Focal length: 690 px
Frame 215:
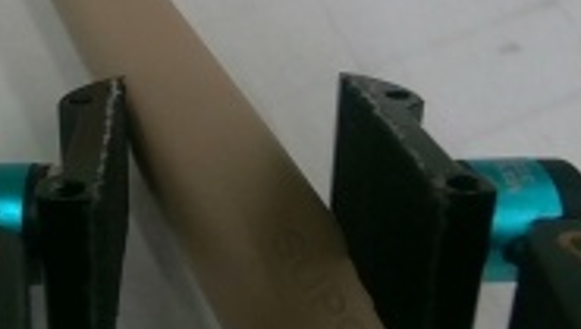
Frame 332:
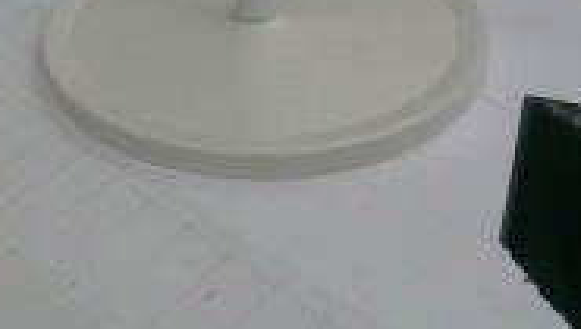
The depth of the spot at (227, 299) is 8.5 inches.
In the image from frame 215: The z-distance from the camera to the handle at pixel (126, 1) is 3.9 inches.
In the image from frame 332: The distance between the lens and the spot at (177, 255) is 9.0 inches.
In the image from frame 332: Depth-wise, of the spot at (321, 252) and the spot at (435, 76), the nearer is the spot at (321, 252).
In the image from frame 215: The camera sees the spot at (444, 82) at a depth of 5.3 inches.
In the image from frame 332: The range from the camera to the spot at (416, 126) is 10.6 inches.
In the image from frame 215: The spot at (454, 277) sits 2.9 inches from the camera.
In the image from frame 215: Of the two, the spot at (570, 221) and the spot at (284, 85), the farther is the spot at (284, 85).
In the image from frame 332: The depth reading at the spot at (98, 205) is 9.6 inches.
